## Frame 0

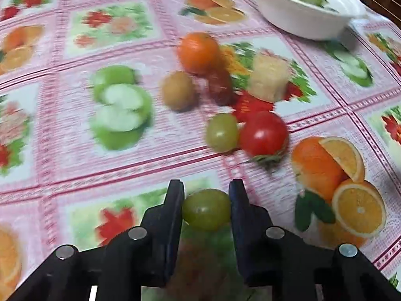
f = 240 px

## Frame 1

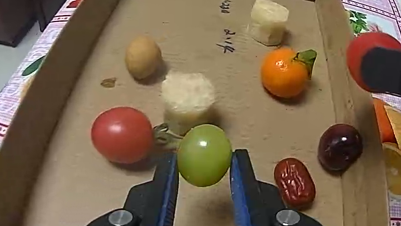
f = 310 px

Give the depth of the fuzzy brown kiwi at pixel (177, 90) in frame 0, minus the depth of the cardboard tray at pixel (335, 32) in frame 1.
-0.083 m

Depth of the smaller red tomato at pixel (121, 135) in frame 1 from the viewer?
0.158 m

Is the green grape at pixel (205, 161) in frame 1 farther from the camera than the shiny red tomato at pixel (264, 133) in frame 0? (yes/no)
No

